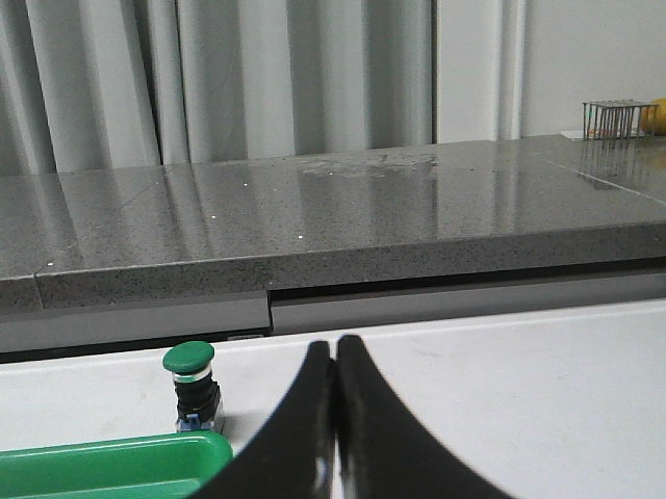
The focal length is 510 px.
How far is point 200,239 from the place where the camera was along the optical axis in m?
0.596

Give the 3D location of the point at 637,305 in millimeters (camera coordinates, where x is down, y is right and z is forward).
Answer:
(76, 347, 583)

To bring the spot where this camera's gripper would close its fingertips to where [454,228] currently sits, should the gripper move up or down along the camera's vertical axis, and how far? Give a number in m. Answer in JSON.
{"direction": "up", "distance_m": 0.042}

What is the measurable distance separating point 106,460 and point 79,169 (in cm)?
90.1

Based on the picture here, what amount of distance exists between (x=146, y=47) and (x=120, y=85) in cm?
9.6

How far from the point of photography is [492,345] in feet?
1.709

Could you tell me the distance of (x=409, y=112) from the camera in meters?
1.161

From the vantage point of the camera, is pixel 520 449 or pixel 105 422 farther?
pixel 105 422

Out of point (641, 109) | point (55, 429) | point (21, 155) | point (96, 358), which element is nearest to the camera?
point (55, 429)

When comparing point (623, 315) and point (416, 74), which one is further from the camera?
point (416, 74)

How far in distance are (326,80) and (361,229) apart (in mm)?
652

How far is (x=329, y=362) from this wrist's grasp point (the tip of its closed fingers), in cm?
1.9

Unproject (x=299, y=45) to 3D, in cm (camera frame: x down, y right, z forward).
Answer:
(-40.3, -6.4, 107.9)

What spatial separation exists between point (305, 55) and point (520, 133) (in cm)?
50.8

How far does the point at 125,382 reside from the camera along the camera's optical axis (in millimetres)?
502

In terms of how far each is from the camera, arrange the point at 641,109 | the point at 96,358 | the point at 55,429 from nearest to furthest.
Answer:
the point at 55,429
the point at 96,358
the point at 641,109

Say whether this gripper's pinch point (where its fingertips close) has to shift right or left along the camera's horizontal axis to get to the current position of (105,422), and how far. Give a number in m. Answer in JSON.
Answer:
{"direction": "left", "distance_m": 0.196}

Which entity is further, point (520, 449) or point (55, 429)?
point (55, 429)

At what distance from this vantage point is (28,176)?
1.085 metres

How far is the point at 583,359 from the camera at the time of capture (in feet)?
1.608

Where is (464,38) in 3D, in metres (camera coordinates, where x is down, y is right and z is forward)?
(-0.420, 0.285, 1.092)

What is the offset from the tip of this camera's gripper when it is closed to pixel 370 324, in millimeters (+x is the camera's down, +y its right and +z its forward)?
(67, 43, 461)

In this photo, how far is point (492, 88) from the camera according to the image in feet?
3.671

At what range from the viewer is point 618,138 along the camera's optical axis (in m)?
1.049

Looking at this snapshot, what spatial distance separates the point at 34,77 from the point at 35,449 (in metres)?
0.926

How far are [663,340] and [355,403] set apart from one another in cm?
54.6

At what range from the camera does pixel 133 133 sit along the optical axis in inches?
42.96
